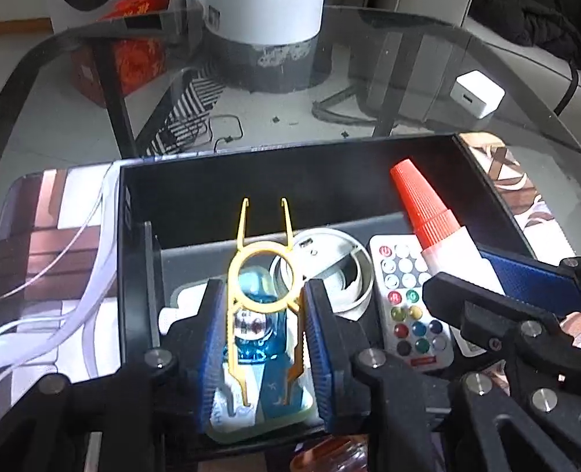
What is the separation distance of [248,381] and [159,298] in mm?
60

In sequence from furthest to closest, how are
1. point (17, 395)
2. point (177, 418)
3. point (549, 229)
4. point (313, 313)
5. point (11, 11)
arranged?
point (11, 11), point (549, 229), point (17, 395), point (313, 313), point (177, 418)

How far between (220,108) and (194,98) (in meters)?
0.028

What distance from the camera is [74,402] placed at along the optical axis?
0.211 ft

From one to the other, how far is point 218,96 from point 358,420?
0.950 feet

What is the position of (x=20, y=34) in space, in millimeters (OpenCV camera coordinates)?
(-1338, -966, 1168)

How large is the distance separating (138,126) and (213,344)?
235 mm

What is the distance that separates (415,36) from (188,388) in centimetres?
51.8

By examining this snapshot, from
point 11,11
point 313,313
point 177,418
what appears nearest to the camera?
point 177,418

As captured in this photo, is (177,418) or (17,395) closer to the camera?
(177,418)

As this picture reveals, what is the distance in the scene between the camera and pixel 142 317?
0.436 ft

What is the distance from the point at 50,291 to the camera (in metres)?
0.175

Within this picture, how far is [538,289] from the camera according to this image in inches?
4.52

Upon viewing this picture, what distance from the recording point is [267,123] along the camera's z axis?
0.925ft

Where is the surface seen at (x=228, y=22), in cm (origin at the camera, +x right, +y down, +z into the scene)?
(-6.6, -23.4, 33.8)

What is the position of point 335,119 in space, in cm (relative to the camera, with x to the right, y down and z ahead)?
(3.9, -9.8, 29.2)

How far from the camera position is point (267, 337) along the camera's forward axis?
0.146 meters

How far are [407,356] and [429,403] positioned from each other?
10.7 cm

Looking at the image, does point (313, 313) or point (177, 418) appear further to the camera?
point (313, 313)

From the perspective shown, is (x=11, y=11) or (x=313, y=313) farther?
(x=11, y=11)

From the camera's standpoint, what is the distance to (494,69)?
418 millimetres

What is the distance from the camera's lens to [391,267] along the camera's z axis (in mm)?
204

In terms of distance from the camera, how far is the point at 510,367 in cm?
8.2
